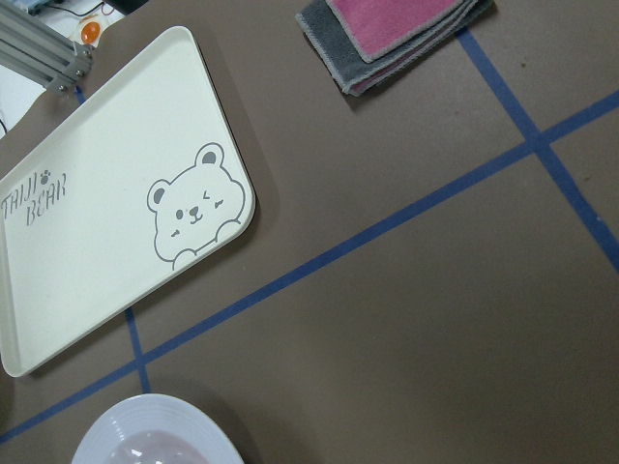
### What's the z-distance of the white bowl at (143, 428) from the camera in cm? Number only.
36.8

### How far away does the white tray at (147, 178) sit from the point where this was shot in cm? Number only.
46.4

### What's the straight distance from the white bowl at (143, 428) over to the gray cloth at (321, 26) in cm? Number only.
37.2

